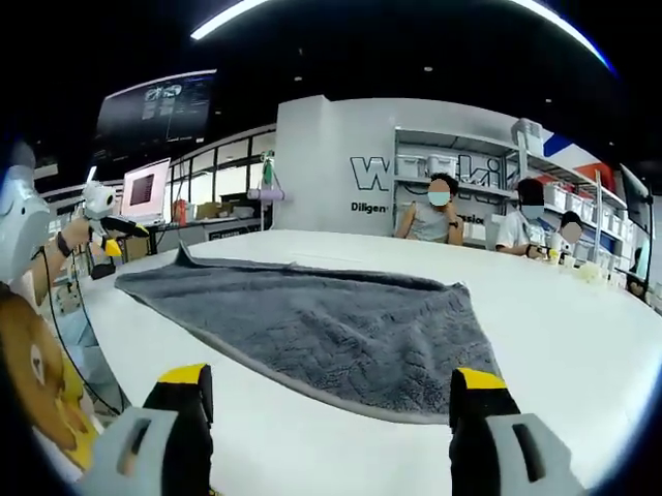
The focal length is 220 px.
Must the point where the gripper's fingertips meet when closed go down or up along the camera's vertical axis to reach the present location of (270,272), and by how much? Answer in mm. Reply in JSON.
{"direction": "up", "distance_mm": 42}

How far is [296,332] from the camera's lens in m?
0.243

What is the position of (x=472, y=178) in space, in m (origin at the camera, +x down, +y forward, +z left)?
(-1.376, 2.695, -2.171)

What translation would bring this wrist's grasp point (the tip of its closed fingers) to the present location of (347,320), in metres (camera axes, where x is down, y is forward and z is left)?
(0.014, 0.144, -0.007)

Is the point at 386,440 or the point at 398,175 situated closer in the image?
the point at 386,440

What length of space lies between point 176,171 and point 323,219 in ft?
15.090

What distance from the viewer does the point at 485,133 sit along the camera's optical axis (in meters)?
2.267

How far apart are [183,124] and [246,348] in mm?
882

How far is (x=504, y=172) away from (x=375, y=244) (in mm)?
3274

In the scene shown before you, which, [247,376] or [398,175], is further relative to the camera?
[398,175]

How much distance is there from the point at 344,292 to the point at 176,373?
29.8cm

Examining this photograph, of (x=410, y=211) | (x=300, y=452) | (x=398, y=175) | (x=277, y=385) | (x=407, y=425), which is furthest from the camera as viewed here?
(x=398, y=175)

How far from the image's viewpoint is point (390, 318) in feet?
0.901

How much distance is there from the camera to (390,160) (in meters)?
2.922

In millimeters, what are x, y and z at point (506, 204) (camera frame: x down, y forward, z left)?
(-938, 2415, -2607)

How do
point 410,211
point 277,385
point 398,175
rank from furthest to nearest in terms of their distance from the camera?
1. point 398,175
2. point 410,211
3. point 277,385

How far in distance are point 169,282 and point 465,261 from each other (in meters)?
0.843

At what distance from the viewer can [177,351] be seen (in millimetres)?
188

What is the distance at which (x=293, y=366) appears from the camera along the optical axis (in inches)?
7.36

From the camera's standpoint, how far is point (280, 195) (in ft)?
9.621

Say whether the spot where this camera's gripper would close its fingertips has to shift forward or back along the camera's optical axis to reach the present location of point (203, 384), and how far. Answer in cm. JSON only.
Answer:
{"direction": "back", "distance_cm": 5.1}

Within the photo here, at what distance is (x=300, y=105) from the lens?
2862 mm

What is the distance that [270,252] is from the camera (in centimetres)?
70.3

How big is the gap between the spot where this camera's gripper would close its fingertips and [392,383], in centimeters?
6.9

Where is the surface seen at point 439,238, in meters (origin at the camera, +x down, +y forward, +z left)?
(-0.234, 1.652, -0.882)

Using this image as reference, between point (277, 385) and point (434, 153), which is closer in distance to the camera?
point (277, 385)

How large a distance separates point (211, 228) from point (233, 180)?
236.8 centimetres
